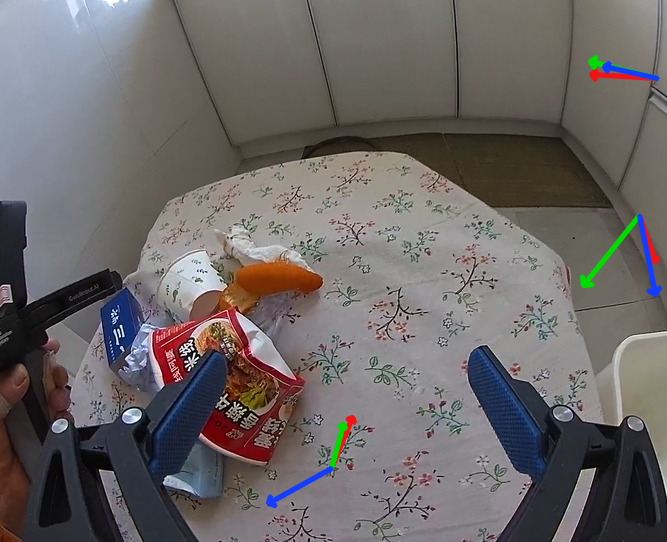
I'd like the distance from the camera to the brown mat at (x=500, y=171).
About 29.6 in from the camera.
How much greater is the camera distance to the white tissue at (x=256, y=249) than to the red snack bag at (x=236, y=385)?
Roughly 4.5 in.
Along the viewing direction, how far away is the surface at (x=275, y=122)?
The camera is 36.1 in from the surface at (x=275, y=122).
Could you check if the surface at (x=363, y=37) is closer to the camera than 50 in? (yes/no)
Yes
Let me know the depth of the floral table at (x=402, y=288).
11.2 in from the camera.
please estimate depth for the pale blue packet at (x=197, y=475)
It's about 7.3 in away.
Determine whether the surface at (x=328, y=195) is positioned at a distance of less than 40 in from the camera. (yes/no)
Yes
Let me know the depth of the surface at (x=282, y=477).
The surface at (x=282, y=477) sits about 8.0 in away.
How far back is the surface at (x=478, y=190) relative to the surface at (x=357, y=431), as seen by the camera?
About 19.9 in further away.
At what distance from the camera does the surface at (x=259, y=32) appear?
That's 25.7 in.
